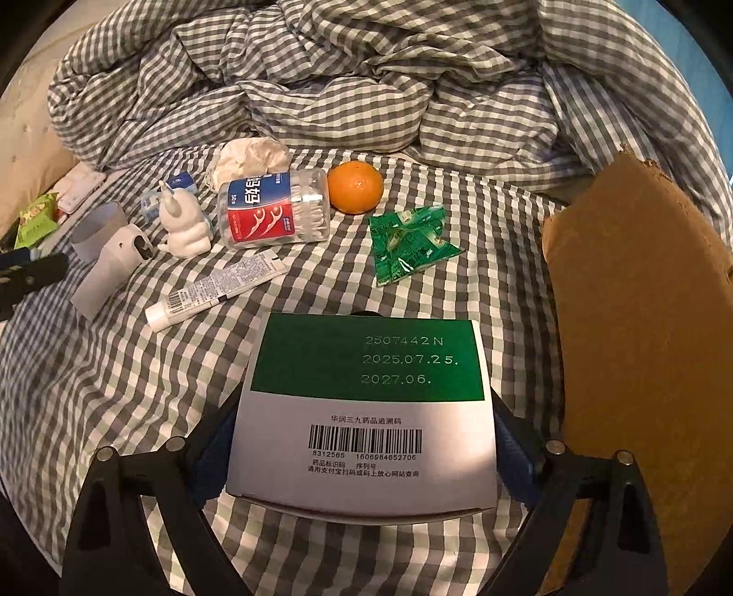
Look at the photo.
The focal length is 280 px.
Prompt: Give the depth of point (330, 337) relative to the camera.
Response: 103 mm

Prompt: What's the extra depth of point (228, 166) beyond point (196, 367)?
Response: 97 mm

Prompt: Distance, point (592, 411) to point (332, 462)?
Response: 118 mm

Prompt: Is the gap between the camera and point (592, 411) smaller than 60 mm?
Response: nope

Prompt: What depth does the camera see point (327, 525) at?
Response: 118 mm

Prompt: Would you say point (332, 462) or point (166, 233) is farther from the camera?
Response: point (166, 233)

